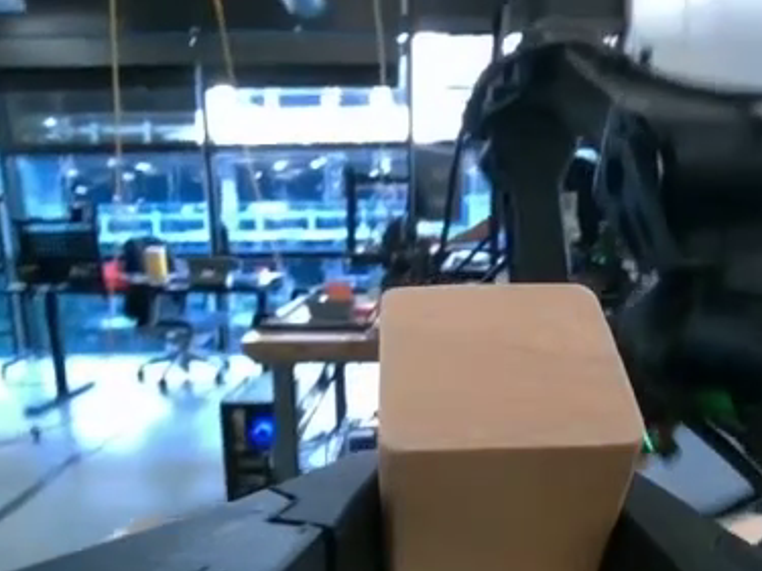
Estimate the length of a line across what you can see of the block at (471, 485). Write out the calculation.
Physical span ≈ 2.9 cm
Edge pixels: (381, 485), (626, 485)
Apparent span = 626 - 381 = 245 px
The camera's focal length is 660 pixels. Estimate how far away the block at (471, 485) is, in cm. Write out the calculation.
Depth = focal length × physical span / apparent span = 660 × 2.9 / 245 = 7.8 cm
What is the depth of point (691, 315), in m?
0.254
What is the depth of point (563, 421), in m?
0.075
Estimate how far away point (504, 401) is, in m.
0.078
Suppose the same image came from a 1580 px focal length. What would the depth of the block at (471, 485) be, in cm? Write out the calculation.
Depth = focal length × physical span / apparent span = 1580 × 2.9 / 245 = 18.7 cm
